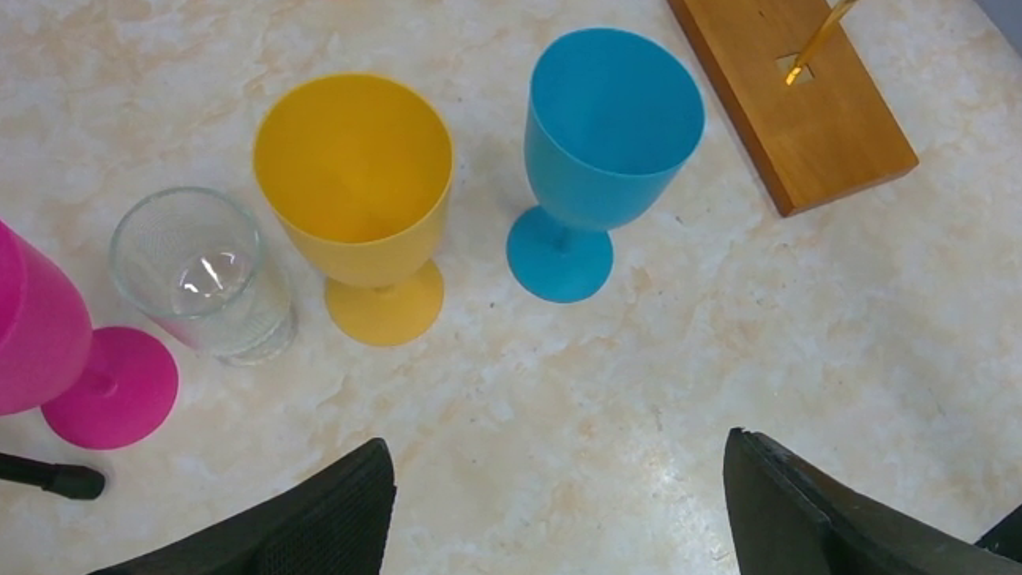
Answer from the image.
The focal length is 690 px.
<question>If a flashlight at the blue goblet @ x=613, y=133 were aimed straight at the yellow goblet @ x=353, y=147, which way across the photo would its beam point, left or right?</question>
<answer>Left</answer>
<question>Suppose the yellow goblet @ x=353, y=147 is moved to where the blue goblet @ x=613, y=133 now sits. Which way does it go in the image, left or right?</question>
<answer>Right</answer>
